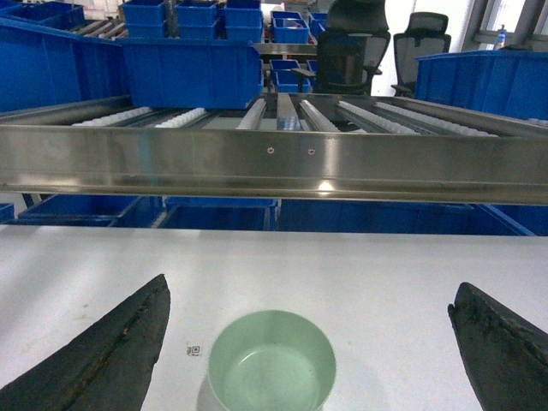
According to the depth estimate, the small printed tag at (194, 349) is 37.5 centimetres from the camera.
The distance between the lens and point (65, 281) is 47.1 centimetres.
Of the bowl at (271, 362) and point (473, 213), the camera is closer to the bowl at (271, 362).
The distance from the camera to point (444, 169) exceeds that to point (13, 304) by 8.0 centimetres.
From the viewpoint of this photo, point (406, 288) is 47.5 centimetres away.
